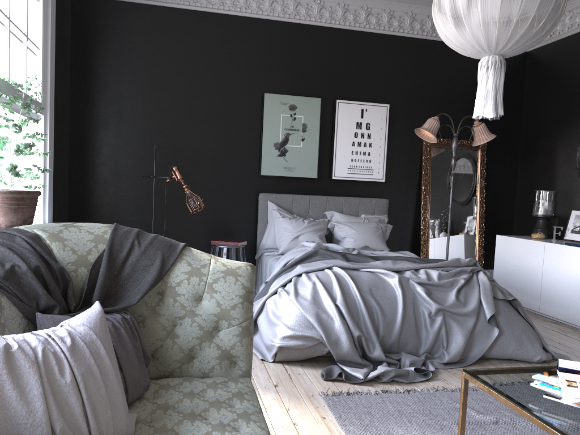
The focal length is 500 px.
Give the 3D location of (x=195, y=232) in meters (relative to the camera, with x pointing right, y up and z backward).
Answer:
(-1.22, -0.06, -6.45)

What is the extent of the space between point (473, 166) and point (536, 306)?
2.17 meters

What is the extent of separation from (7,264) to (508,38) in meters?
2.86

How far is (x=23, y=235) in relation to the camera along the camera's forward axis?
205cm

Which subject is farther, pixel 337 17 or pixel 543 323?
pixel 337 17

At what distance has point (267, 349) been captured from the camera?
13.3ft

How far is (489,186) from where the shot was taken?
289 inches

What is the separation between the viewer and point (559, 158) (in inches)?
260

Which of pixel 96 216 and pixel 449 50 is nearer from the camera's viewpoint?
pixel 96 216

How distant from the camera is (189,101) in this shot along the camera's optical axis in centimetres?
630

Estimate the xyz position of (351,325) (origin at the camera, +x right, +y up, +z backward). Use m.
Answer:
(0.47, -0.75, -3.83)

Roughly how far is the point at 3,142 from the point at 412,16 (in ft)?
17.9

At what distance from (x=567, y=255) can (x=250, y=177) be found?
384 cm

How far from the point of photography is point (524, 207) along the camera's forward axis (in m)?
7.26

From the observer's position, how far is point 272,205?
21.0 ft

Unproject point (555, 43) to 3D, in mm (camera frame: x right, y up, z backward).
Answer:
(3573, 2467, -6747)

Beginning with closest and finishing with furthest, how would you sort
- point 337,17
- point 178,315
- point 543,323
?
1. point 178,315
2. point 543,323
3. point 337,17

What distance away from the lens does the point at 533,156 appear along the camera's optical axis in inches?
280

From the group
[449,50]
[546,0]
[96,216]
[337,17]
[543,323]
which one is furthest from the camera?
[449,50]

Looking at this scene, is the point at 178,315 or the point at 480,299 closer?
the point at 178,315

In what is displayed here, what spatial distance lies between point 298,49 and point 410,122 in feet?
6.02

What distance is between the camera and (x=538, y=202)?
6562 millimetres

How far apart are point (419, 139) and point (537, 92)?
5.89ft
